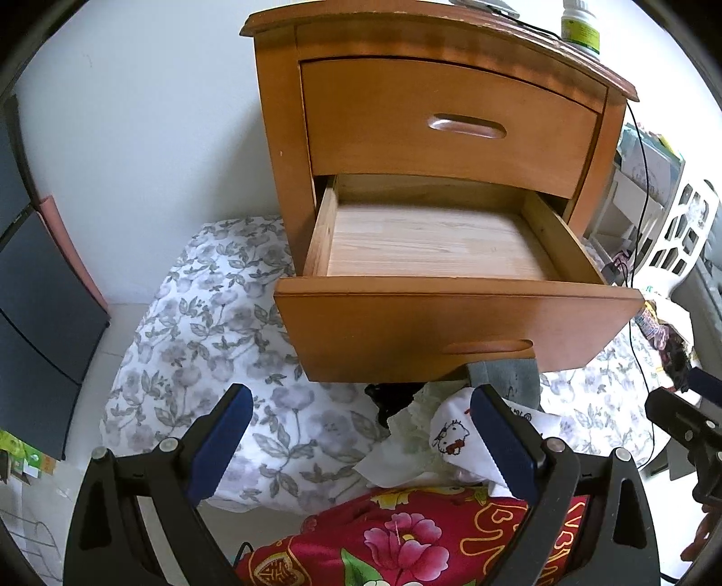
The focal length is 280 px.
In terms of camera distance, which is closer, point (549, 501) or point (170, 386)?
point (549, 501)

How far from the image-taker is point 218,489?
31.3 centimetres

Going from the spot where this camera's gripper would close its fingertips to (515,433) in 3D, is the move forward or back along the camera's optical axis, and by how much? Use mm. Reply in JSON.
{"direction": "back", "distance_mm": 56}

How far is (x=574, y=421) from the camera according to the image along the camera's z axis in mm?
351

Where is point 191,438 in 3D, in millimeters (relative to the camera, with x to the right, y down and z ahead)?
(-54, 41, 69)

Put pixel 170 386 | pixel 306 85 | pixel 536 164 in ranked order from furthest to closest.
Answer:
pixel 170 386 → pixel 536 164 → pixel 306 85

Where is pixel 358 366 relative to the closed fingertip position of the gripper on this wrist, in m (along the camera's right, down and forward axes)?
(-0.001, 0.022, 0.143)

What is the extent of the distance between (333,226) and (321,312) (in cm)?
21.7

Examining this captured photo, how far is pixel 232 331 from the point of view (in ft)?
1.630

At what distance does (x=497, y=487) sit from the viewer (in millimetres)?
186

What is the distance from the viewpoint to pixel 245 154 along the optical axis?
2.025 feet

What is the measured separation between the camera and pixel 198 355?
46.3 centimetres

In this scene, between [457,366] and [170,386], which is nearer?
[457,366]

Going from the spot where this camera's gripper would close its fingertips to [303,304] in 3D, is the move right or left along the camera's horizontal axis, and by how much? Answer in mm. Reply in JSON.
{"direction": "left", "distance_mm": 42}

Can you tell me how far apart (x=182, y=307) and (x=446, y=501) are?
2.037 feet

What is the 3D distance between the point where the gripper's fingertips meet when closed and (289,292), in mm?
94

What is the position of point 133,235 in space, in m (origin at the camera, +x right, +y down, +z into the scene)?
(-0.913, -0.301, 0.807)

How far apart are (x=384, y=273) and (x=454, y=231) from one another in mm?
149

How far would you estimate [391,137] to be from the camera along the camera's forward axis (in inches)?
10.71

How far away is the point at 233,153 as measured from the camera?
2.009 feet

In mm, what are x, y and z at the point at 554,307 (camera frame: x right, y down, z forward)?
(168, -2, 197)

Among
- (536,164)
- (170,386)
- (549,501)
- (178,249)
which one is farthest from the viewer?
(178,249)

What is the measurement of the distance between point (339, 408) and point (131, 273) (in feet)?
4.054

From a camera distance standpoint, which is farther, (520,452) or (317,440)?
(317,440)

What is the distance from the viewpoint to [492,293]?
7.46 inches

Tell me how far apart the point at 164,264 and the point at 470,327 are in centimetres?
117.0

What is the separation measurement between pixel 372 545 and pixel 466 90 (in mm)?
451
